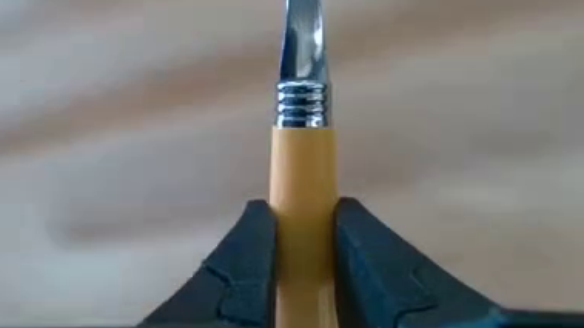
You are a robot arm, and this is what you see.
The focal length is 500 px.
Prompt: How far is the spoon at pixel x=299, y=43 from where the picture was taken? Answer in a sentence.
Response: Looking through the camera, the spoon at pixel x=299, y=43 is about 10 cm away.

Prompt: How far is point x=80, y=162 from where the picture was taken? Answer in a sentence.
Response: Looking through the camera, point x=80, y=162 is about 19 cm away.

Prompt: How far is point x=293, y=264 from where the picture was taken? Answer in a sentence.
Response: Looking through the camera, point x=293, y=264 is about 10 cm away.

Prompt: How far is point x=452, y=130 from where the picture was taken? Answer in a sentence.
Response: Looking through the camera, point x=452, y=130 is about 17 cm away.

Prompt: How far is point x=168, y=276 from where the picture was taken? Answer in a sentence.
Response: Looking through the camera, point x=168, y=276 is about 19 cm away.

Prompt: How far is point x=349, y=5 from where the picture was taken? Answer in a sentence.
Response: Looking through the camera, point x=349, y=5 is about 17 cm away.

